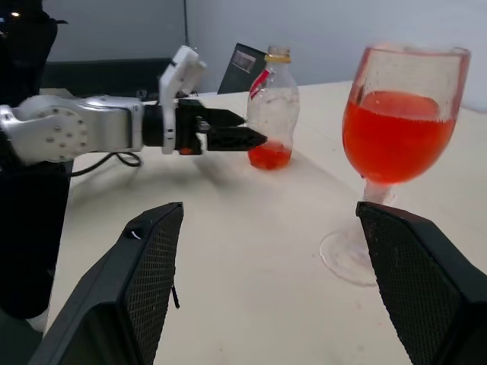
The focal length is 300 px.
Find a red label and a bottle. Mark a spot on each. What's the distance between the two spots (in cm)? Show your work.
Red label: at (256, 87), depth ~ 36.1 cm
Bottle: at (272, 104), depth ~ 35.7 cm
Difference in the image plane ~ 3.0 cm
Depth difference = 36.1 - 35.7 = 0.4 cm
Straight-line distance = sqrt(difference in the image plane**2 + depth difference**2) = sqrt(3.0**2 + 0.4**2) = 3.0 cm
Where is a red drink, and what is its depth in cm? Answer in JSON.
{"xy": [396, 137], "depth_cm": 18.1}
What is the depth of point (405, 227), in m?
0.076
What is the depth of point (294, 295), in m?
0.237
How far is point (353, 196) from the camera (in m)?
0.357
